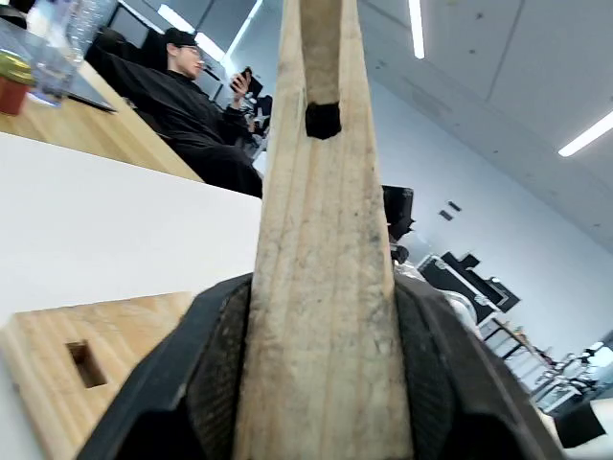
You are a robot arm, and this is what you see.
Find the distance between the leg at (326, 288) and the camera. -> 3.3 in
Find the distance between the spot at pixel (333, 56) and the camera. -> 3.5 in
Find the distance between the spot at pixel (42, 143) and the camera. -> 14.3 in
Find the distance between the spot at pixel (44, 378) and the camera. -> 6.7 in
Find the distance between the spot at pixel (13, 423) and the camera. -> 6.1 in
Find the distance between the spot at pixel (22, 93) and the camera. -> 16.4 in
